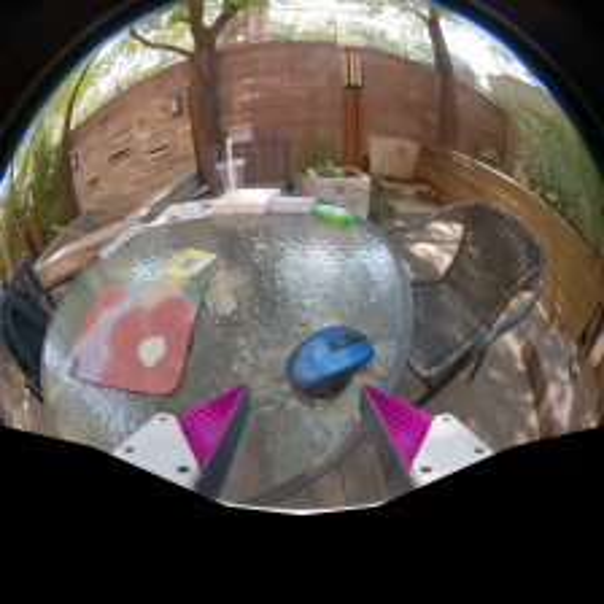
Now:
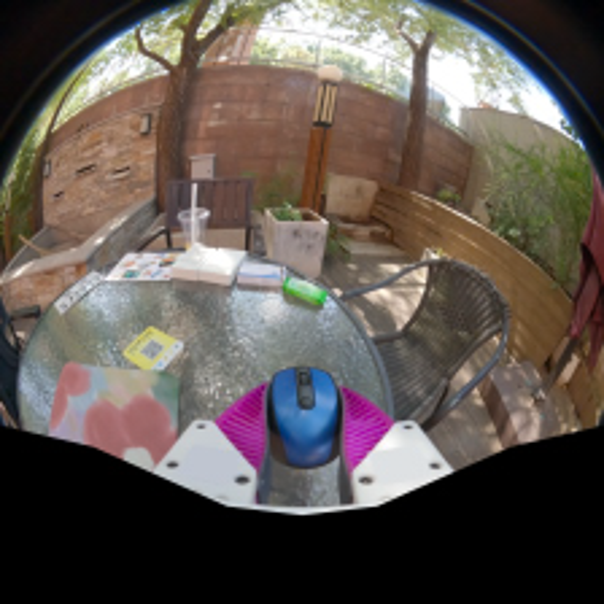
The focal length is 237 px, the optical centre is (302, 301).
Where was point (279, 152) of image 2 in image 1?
[316, 117]
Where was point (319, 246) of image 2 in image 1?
[363, 201]
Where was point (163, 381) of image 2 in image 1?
[192, 282]
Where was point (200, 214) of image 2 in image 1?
[236, 161]
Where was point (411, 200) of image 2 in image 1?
[452, 160]
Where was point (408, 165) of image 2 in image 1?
[446, 126]
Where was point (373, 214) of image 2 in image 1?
[417, 174]
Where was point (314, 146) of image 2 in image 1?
[348, 108]
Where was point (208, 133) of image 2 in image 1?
[243, 106]
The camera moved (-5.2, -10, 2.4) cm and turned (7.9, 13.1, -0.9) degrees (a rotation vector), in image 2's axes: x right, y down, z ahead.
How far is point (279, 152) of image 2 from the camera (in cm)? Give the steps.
Match in image 1: (316, 117)
Lens distortion: too large to triangulate
Depth ≈ 276.3 cm
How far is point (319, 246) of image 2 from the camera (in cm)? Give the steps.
Match in image 1: (363, 201)
Lens distortion: too large to triangulate
Depth ≈ 183.4 cm
